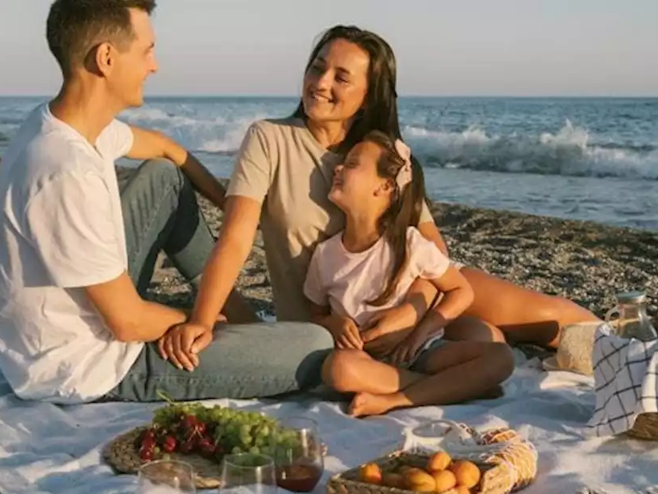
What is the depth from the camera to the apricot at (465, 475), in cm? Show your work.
Opposite edges: (449, 469), (479, 469)
Actual size parallel to the image plane ≈ 9.4 cm
Size in pixels = 479 - 449 = 30 px
Focal length ≈ 1040 px
Distance = focal length × actual size / size in pixels = 1040 × 9.4 / 30 = 325.9 cm
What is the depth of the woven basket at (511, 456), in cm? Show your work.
Opposite edges: (492, 429), (530, 484)
Actual size parallel to the image plane ≈ 22.2 cm
Size in pixels = √((530 - 492)² + (484 - 429)²) = 67 px
Distance = focal length × actual size / size in pixels = 1040 × 22.2 / 67 = 344.6 cm
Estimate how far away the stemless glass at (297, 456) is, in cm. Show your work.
Opposite edges: (300, 416), (298, 492)
Actual size parallel to the image plane ≈ 24.5 cm
Size in pixels = √((300 - 298)² + (492 - 416)²) = 76 px
Distance = focal length × actual size / size in pixels = 1040 × 24.5 / 76 = 335.3 cm
